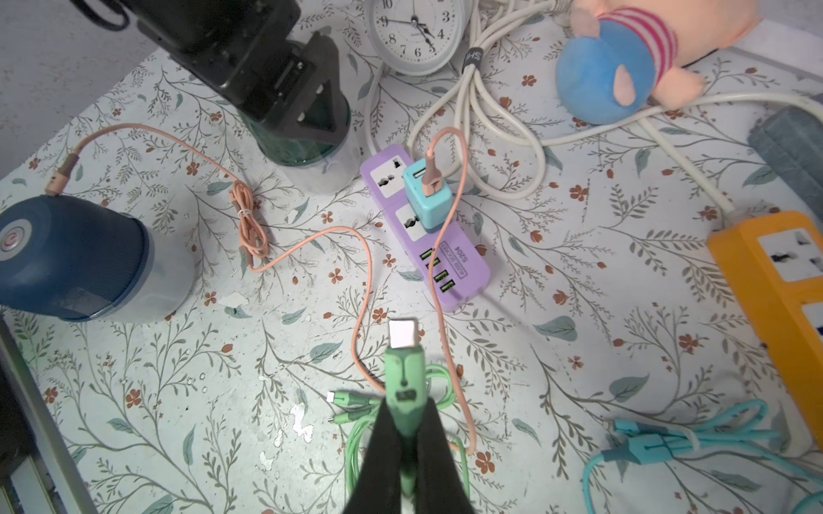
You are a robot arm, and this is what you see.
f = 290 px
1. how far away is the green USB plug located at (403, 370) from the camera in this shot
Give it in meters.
0.076 m
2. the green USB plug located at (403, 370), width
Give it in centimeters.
1.1 cm
